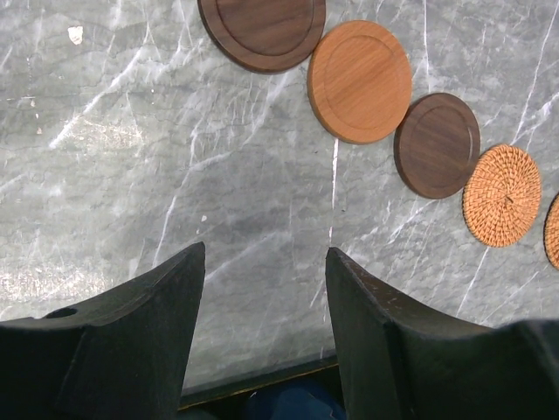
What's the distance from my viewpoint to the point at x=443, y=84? Somewhere near 292 mm.
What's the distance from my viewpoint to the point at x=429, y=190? Somewhere near 293 mm.
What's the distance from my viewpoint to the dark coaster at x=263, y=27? Somewhere near 231 mm.
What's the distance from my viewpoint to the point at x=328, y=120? Somewhere near 254 mm.
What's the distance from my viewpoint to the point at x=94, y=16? Somewhere near 203 mm.
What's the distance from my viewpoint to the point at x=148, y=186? Somewhere near 226 mm.
